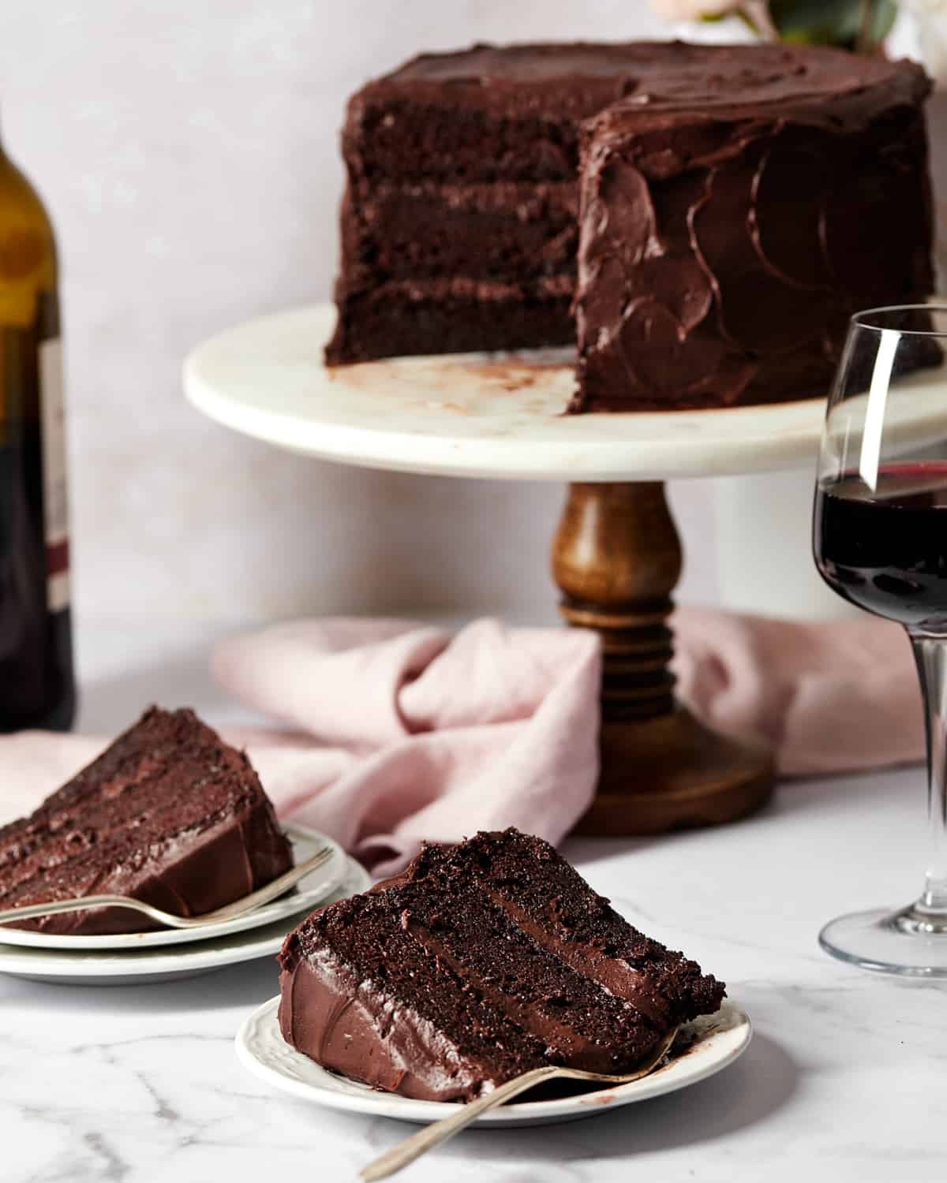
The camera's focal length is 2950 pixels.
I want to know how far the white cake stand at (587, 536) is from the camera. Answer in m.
1.102 m from the camera.

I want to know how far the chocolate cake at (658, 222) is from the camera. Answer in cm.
That's 102.3 cm.

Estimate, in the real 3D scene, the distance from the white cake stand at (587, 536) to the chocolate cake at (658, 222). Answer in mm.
135 mm

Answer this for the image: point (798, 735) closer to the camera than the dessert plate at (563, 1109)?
No

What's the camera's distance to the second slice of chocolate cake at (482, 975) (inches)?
Maybe 33.7 in.

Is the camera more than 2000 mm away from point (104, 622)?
No

